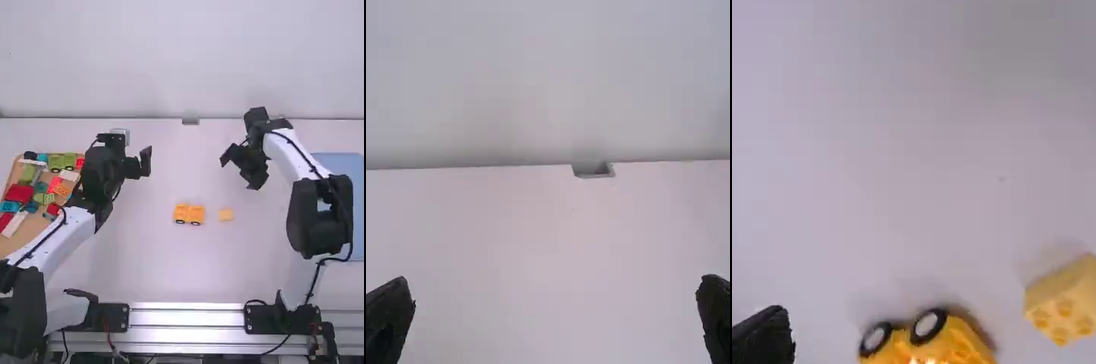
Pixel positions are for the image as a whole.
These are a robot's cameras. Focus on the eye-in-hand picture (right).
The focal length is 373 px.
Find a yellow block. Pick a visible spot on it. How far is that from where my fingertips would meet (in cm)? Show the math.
Where the fingertips would meet: pixel (968, 325), depth ≈ 9.5 cm
Yellow block: pixel (1075, 300), depth ≈ 19.3 cm
Forward = object depth - fingertip depth = 19.3 - 9.5 = 9.8 cm
Right of the fingertips ≈ 5.7 cm
Down from the fingertips ≈ 2.3 cm
Total distance = √(forward² + right² + down²) = √(9.8² + 5.7² + 2.3²) = 11.6 cm
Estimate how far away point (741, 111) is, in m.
0.208
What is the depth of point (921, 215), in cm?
21.4
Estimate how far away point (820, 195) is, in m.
0.225
